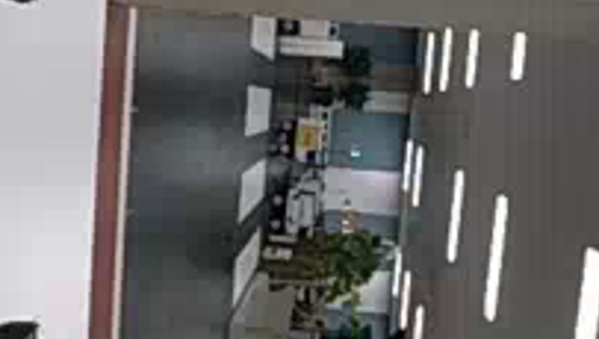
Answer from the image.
Camera-wise, the surface at x=461, y=125 or the surface at x=131, y=54, which is closer? Tell me briefly. Looks like the surface at x=131, y=54.
Is the surface at x=358, y=142 nearer the camera than the surface at x=503, y=310, or is it the reverse? Tell me briefly. The surface at x=503, y=310 sits closer.
Depth to the surface at x=414, y=201, please. Tell me briefly. The depth is 10.67 meters.
Could you estimate how far the surface at x=131, y=69 is from the camera? Tell me briefly. Estimated at 3.11 meters.
Give me the range from the camera to the surface at x=423, y=216. Tell me briefly. Close to 10.58 meters.
Between the surface at x=461, y=125 and the surface at x=503, y=310, how far is it? Tell me briefly. That's roughly 3.46 meters.
Length of the straight line joining the surface at x=131, y=54 and the surface at x=423, y=216? Tell me briefly. 8.14 meters or so.
